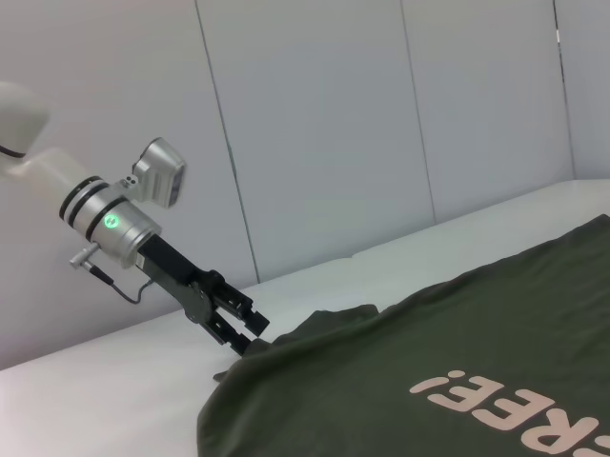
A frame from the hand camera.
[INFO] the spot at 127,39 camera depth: 87.1 centimetres
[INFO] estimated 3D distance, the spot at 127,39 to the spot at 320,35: 33.2 centimetres
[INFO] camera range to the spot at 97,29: 85.1 centimetres
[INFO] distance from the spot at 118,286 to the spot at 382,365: 49.7 centimetres
